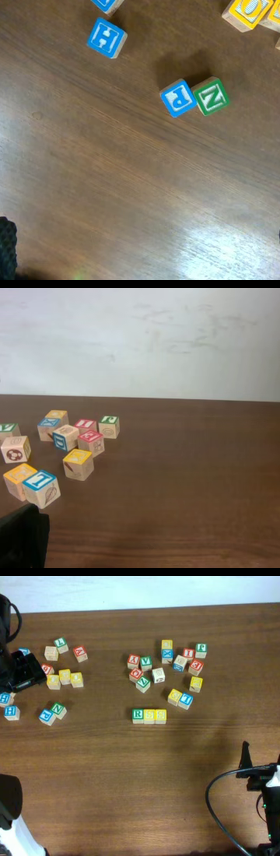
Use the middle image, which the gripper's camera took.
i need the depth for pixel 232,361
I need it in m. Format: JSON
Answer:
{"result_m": 0.569}
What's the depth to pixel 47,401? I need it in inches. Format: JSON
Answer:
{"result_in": 23.9}
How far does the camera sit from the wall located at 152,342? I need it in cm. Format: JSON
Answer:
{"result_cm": 56.0}
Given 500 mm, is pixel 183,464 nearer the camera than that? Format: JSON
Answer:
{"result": true}
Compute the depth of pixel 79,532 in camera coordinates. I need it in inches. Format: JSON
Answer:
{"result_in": 11.5}
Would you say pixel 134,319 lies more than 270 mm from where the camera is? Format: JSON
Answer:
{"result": true}
